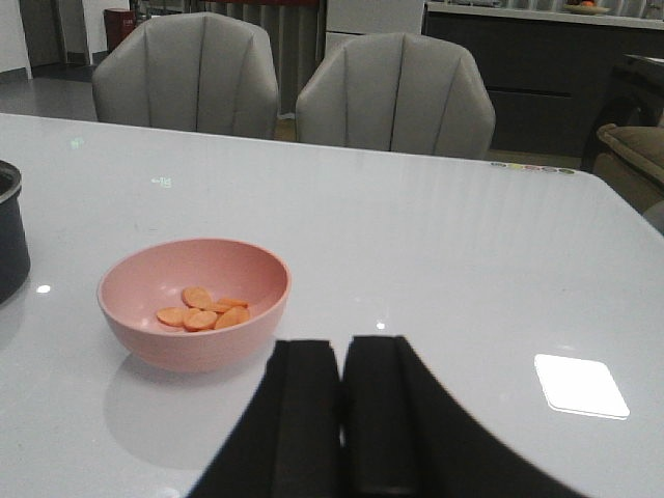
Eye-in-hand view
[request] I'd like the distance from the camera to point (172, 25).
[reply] 137.3cm
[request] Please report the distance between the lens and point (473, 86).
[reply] 121.8cm
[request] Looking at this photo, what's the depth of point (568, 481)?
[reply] 30.8cm
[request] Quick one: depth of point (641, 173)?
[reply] 137.4cm
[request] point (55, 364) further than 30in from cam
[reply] no
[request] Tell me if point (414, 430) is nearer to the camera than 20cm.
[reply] yes
